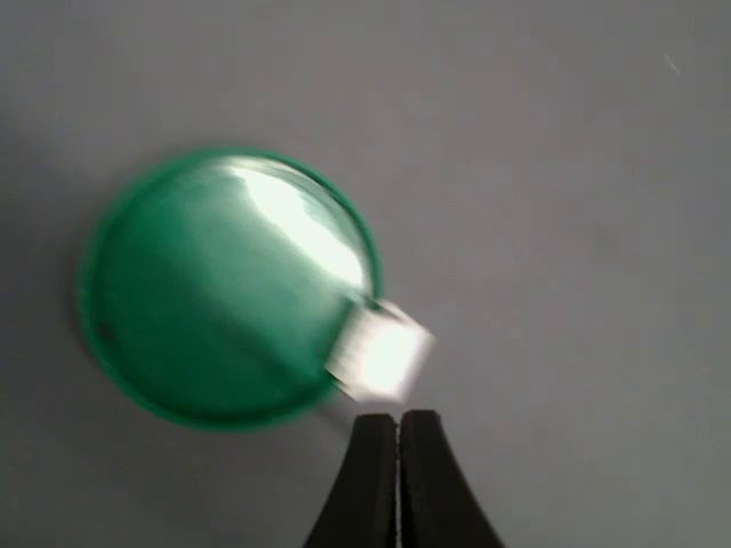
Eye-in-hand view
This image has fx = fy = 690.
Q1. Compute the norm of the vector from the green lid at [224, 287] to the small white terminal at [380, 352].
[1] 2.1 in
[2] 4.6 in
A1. [1]

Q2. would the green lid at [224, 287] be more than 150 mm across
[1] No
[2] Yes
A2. [1]

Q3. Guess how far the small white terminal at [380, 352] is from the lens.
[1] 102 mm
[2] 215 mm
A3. [2]

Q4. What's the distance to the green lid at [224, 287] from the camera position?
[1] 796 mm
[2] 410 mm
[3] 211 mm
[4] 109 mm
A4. [3]

